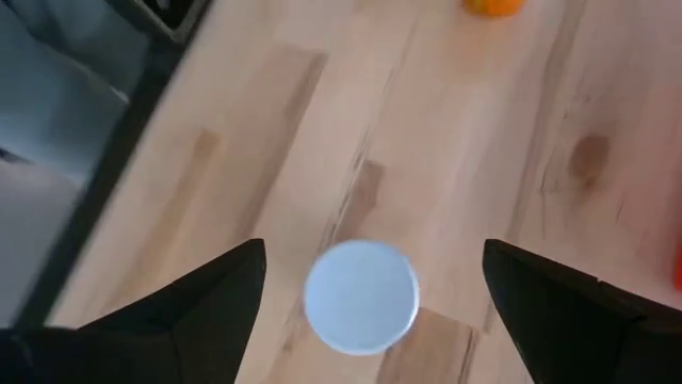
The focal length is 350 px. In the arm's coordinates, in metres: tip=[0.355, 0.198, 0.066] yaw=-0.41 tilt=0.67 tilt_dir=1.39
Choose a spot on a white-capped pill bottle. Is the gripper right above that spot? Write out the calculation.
White-capped pill bottle: pixel (360, 296)
Going straight down, the gripper lands at: (381, 252)
Gap right in the image: about -0.007 m
Gap up in the image: about -0.014 m
Image right, in the arm's axes = (cos(yaw), sin(yaw)) = (cos(-0.41), sin(-0.41)) = (0.917, -0.399)
Image up, in the arm's axes = (-sin(yaw), cos(yaw)) = (0.399, 0.917)
Move = gap right * image right + gap up * image up = -0.007 * (0.917, -0.399) + (-0.014) * (0.399, 0.917) = (-0.012, -0.010) m
New position = tip + move = (0.355, 0.198) + (-0.012, -0.010) = (0.343, 0.188) m
Length of the move = sqrt((-0.012)^2 + (-0.010)^2) = 0.016 m
Lined up (within 0.02 m)? 0.016 < 0.02, so yes
